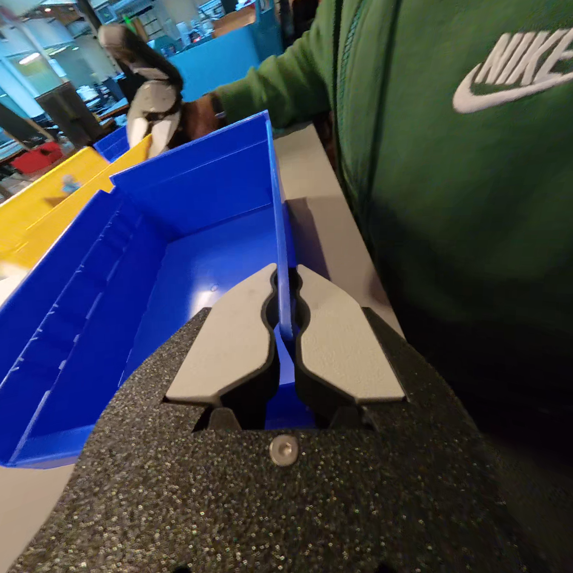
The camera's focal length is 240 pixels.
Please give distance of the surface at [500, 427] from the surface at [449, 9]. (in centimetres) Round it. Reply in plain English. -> The surface at [500, 427] and the surface at [449, 9] are 27 centimetres apart.
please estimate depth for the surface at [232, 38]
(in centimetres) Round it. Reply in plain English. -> The distance between the lens and the surface at [232, 38] is 75 centimetres.
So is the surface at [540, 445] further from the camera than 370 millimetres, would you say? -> No
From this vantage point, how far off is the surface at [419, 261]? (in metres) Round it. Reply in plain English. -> The estimated depth of the surface at [419, 261] from the camera is 0.18 metres.
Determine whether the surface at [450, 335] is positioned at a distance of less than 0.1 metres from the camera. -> No
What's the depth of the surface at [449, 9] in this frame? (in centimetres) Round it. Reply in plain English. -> From where the picture was taken, the surface at [449, 9] is about 12 centimetres away.
